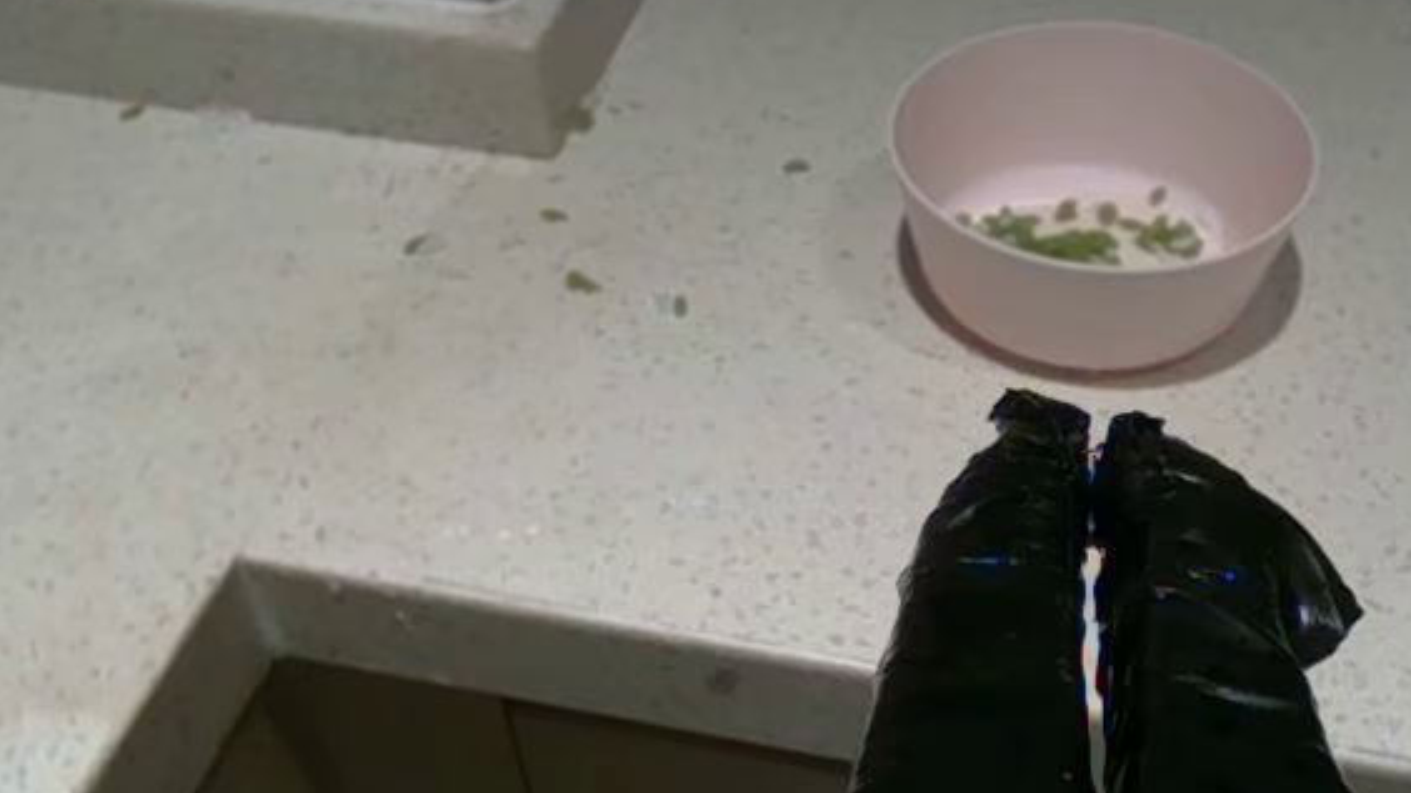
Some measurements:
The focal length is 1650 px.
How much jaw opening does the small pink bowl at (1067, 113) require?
About 11.5 centimeters across.
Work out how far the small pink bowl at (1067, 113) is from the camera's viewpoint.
It's roughly 50.1 centimeters from the lens.
